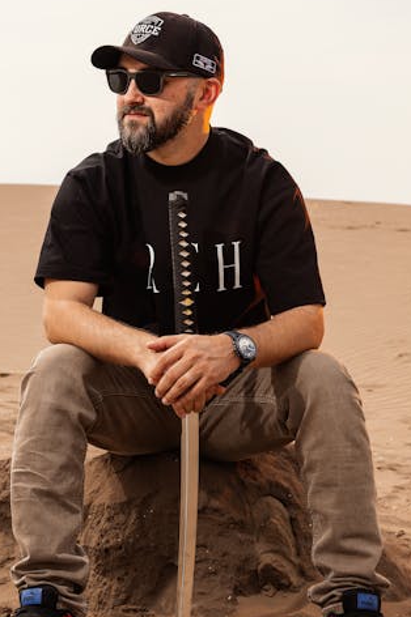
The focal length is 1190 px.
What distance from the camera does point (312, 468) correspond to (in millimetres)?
3728

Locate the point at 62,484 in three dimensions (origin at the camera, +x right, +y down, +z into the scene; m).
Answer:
(-0.44, 0.54, 3.68)

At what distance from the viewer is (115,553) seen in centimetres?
436

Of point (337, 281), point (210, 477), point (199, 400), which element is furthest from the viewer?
point (337, 281)

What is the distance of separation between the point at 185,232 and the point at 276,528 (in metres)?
1.32

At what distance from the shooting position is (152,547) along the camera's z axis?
14.2 feet

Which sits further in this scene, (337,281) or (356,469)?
(337,281)

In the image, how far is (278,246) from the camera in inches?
155

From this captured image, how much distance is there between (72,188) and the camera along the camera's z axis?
4.00 meters

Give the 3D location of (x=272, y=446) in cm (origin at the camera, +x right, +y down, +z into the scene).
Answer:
(23, 47, 410)

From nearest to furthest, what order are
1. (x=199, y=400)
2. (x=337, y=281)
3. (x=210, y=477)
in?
1. (x=199, y=400)
2. (x=210, y=477)
3. (x=337, y=281)

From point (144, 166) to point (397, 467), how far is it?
14.6ft

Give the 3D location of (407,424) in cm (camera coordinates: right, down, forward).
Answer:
(170, 97, 1013)

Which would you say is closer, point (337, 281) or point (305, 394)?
point (305, 394)

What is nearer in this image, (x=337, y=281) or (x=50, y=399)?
(x=50, y=399)

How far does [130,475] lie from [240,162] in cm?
124

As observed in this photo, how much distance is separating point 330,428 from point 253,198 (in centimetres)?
82

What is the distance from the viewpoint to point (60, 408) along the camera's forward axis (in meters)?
3.72

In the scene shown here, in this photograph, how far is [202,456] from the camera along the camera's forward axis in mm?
4311

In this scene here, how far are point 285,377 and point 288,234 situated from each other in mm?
476

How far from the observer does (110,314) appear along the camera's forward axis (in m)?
4.13

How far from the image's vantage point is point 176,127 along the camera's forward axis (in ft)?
13.0

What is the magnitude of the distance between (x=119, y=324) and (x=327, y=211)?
839 inches
